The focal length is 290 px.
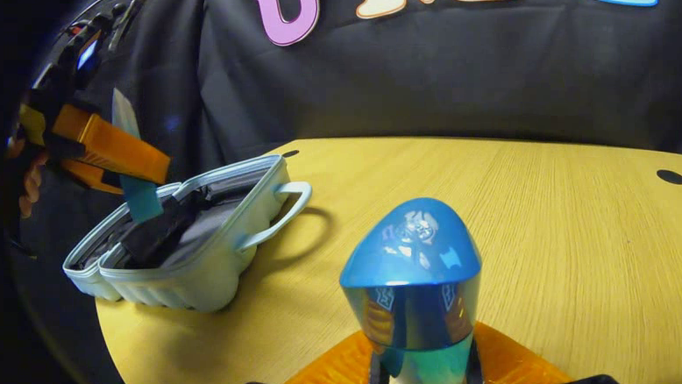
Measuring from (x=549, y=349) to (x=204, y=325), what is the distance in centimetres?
32.8

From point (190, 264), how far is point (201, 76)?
1.177 meters

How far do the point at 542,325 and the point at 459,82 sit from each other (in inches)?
21.03

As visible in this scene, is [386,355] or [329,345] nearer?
[386,355]

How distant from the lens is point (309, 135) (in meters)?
0.867

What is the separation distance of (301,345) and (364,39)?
0.675m

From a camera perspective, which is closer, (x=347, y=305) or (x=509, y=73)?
(x=347, y=305)

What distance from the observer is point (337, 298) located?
0.252 metres

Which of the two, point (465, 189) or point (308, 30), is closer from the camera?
point (465, 189)

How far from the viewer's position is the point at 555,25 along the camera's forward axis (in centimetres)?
32.9

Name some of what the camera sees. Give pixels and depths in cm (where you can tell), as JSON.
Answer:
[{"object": "counter", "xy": [608, 263], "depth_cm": 16.0}, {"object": "bottle", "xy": [415, 298]}]

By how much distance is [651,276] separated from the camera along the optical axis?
11.9 cm

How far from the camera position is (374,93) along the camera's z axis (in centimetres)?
65.0

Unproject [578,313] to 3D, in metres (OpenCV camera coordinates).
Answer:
(0.167, 0.105, 0.136)

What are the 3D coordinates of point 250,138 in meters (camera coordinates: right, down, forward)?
(-0.367, -0.234, 1.065)

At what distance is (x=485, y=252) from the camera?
241 mm

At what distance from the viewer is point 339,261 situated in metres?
0.304

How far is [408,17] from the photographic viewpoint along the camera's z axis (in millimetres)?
500
